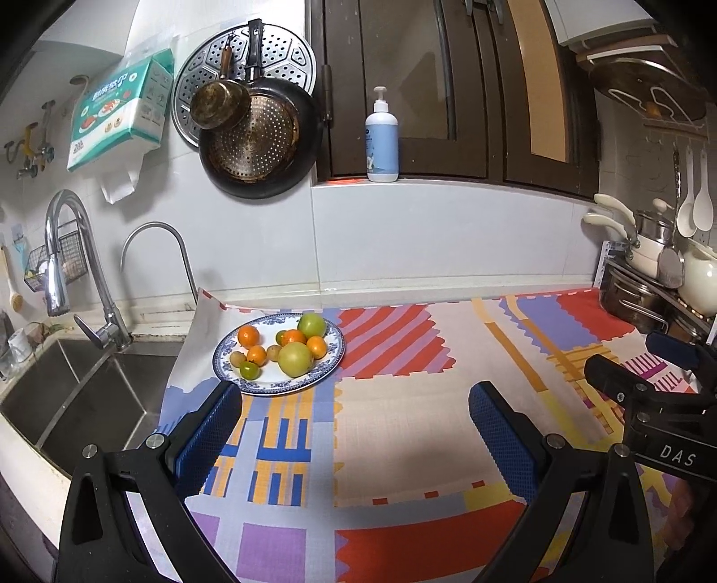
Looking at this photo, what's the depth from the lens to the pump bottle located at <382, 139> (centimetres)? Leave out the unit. 42.1
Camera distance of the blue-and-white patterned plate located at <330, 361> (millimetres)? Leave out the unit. 396
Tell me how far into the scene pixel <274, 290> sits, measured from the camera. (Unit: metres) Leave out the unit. 0.540
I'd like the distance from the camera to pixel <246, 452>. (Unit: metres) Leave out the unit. 0.264
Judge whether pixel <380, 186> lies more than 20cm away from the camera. Yes
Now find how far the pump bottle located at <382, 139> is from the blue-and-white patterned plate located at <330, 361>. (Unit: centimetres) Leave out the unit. 38.4
